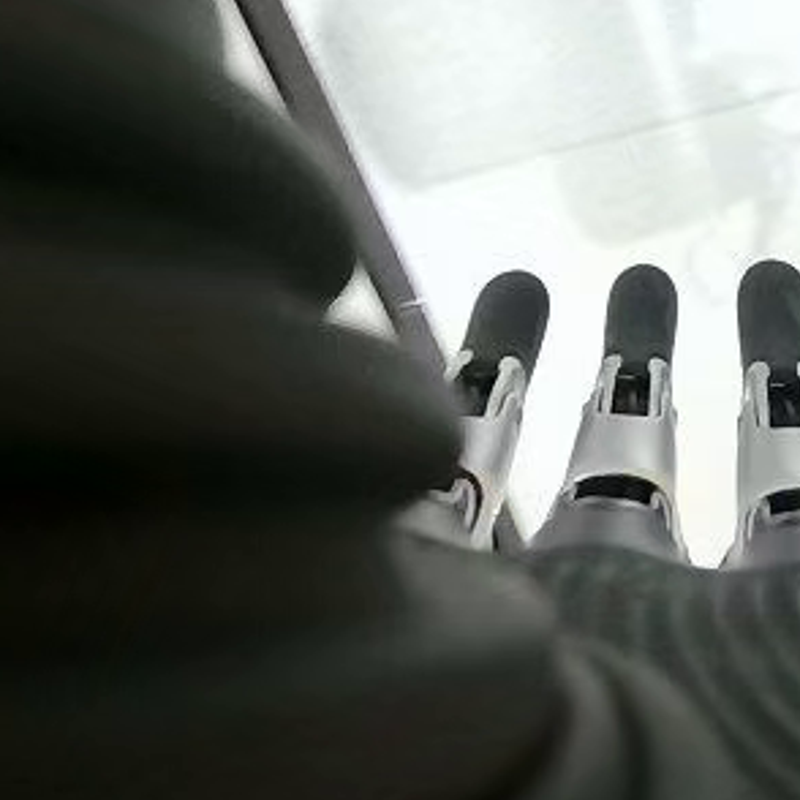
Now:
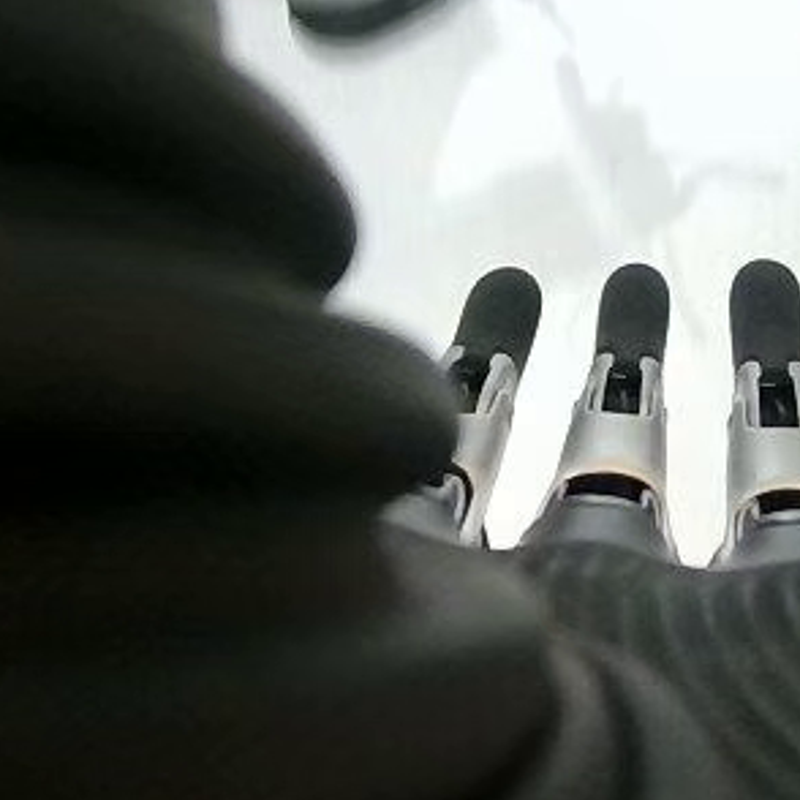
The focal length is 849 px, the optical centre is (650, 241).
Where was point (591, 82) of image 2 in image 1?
[703, 23]
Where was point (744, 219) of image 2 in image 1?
out of view
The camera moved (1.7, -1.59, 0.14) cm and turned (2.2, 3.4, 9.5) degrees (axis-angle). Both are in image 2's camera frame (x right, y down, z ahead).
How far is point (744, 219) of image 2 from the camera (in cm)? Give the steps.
In image 1: out of view, so can't triangulate
Depth ≈ 55.9 cm
